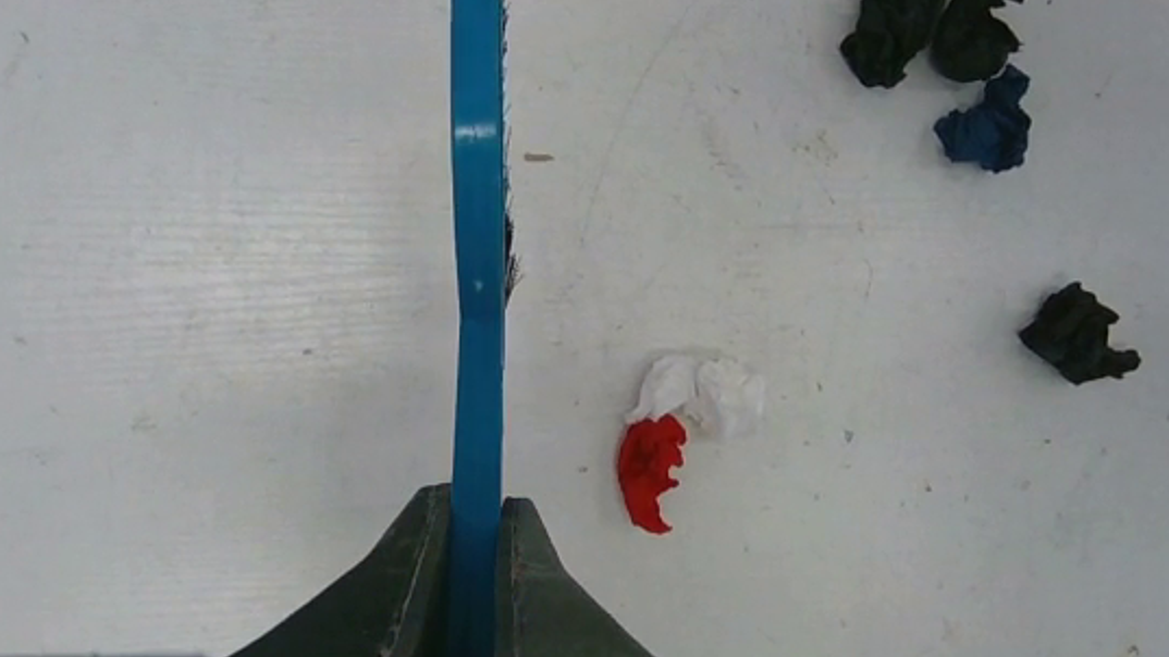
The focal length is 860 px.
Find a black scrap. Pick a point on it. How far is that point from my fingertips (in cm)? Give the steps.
Where the fingertips would meet: pixel (478, 513), depth ≈ 14.9 cm
Black scrap: pixel (1069, 327), depth ≈ 36.8 cm
Ahead = object depth - fingertip depth = 36.8 - 14.9 = 21.9 cm
Right of the fingertips ≈ 24.9 cm
Down from the fingertips ≈ -5.5 cm
Distance = √(ahead² + right² + down²) = √(21.9² + 24.9² + (-5.5)²) = 33.6 cm
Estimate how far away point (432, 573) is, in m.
0.11
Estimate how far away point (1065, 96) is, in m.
0.38
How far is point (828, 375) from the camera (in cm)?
38.1
